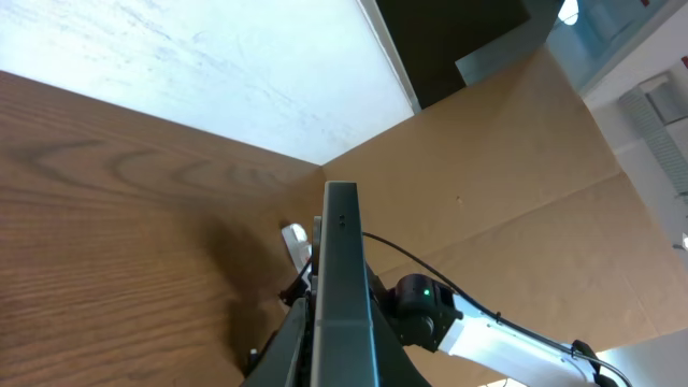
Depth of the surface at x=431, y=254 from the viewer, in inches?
The depth is 41.8 inches.
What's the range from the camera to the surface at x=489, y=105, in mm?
Its depth is about 1009 millimetres.
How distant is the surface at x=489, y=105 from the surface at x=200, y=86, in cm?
It comes to 80.1 centimetres.
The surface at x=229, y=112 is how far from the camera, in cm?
Depth: 63.9 centimetres.
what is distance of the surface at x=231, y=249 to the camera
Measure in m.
Close to 0.579 metres.
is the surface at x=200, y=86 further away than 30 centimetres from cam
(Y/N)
Y
